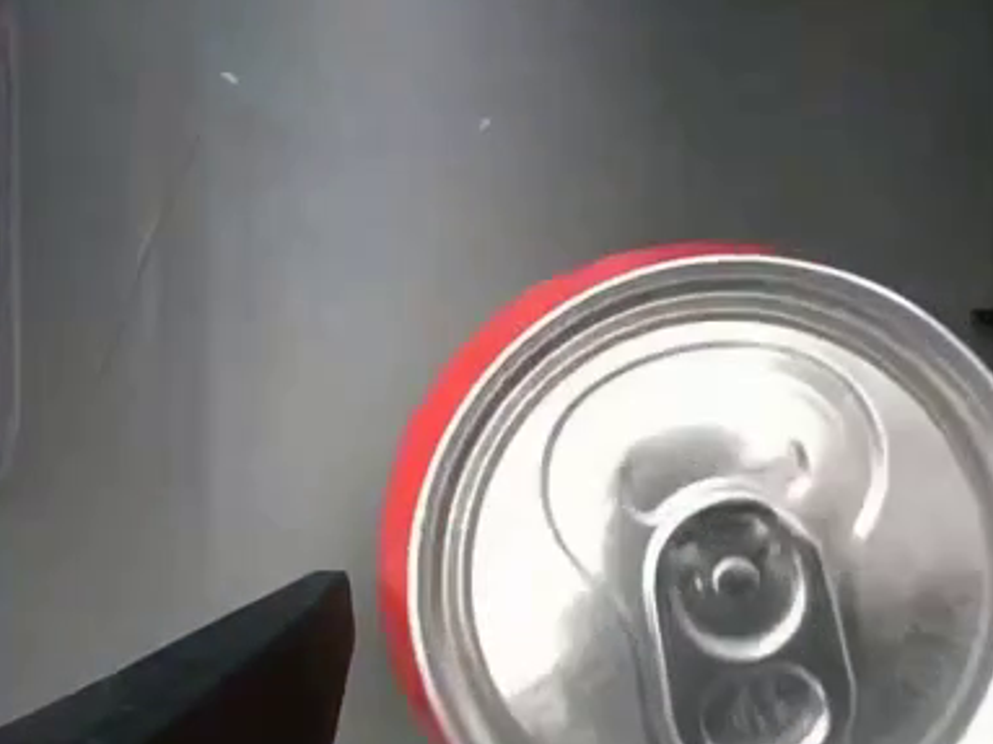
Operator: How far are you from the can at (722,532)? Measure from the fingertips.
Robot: 4.3 centimetres.
